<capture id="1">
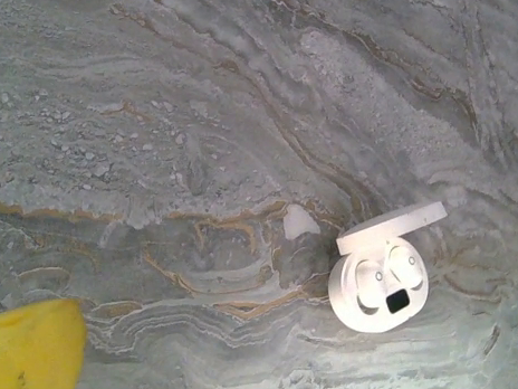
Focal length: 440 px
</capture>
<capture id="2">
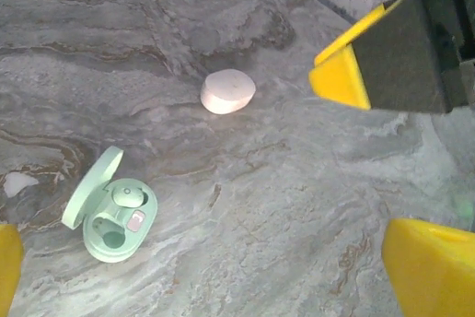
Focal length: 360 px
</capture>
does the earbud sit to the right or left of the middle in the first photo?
Right
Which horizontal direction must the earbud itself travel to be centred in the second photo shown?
Right
